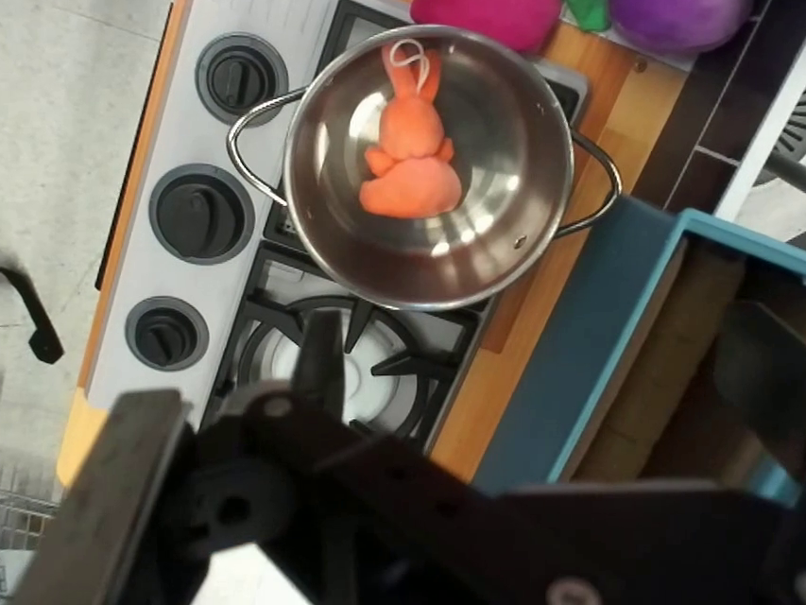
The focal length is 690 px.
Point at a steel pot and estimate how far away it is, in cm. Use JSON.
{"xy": [443, 261], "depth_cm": 33.7}
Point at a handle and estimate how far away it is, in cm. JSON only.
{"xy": [287, 97], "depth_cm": 29.7}
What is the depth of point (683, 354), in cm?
31.3
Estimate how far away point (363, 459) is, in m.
0.092
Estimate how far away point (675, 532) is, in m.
0.088
